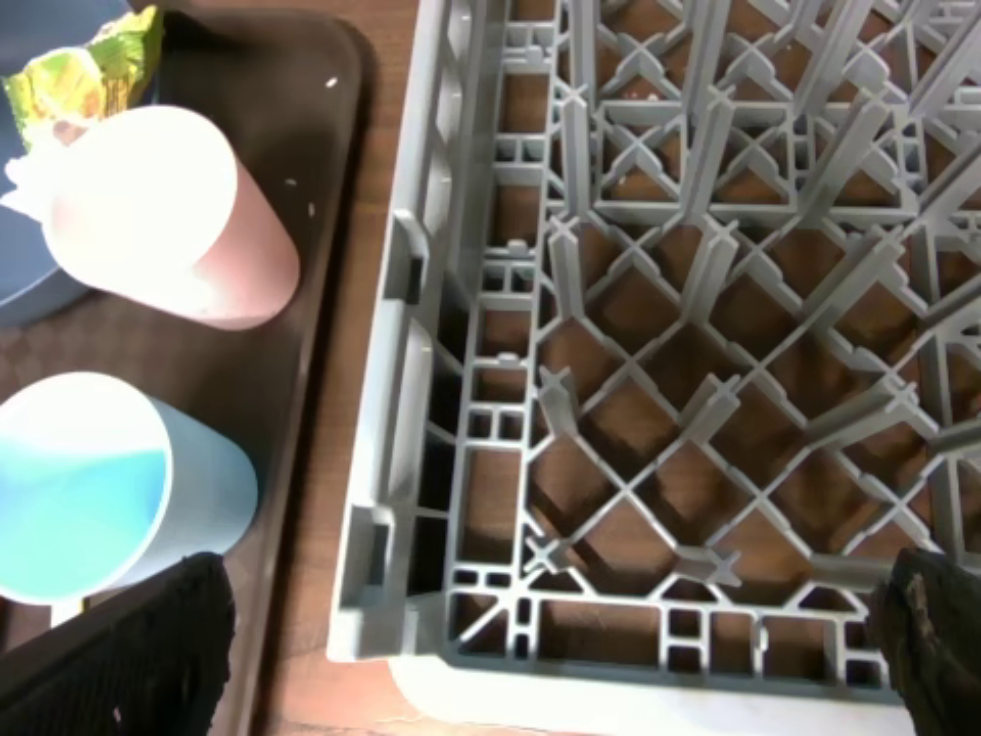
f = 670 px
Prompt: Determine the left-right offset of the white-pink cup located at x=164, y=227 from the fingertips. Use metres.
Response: 0.158m left

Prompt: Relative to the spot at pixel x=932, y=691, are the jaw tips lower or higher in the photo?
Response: higher

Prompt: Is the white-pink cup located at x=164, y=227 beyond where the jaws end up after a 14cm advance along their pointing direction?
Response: yes

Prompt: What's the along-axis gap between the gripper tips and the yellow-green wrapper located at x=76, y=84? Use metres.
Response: 0.277m

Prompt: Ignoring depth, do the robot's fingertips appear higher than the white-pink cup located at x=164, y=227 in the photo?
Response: no

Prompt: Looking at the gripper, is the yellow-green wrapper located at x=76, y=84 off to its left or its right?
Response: left

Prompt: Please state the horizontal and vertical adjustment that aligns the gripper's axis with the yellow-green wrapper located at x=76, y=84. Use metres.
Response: 0.232m left; 0.063m up

